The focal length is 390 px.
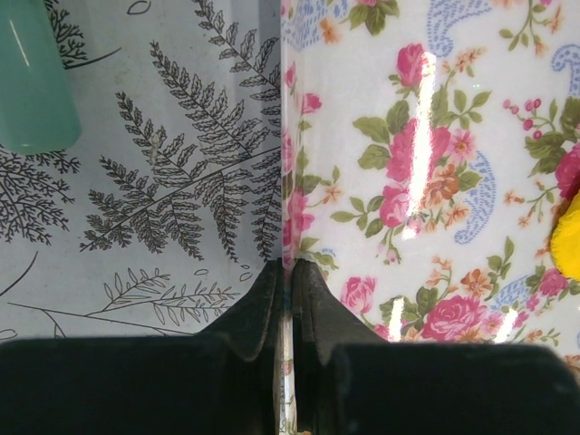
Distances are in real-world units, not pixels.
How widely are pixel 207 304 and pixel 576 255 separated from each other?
165mm

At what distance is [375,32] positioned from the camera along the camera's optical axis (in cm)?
12.6

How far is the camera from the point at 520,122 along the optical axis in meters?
0.15

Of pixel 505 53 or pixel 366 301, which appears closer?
pixel 505 53

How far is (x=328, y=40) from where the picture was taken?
124mm

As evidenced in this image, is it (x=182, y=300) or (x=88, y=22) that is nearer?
(x=88, y=22)

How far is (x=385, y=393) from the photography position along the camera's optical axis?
3.0 centimetres

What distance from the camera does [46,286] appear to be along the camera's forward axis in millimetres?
136

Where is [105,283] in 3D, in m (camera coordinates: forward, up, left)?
(0.140, -0.024, 0.066)

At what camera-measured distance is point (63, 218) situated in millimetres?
128

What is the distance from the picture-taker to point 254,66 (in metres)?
0.12

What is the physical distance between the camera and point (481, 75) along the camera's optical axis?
0.14 meters

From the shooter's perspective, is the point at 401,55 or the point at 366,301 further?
the point at 366,301

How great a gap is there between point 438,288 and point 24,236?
0.16 meters

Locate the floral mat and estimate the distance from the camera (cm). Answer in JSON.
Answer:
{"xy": [420, 109], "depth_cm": 13.8}

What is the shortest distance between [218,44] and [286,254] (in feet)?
0.24

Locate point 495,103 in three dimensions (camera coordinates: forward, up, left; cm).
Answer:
(14.2, 4.2, -7.6)

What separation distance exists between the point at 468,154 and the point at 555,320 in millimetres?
114
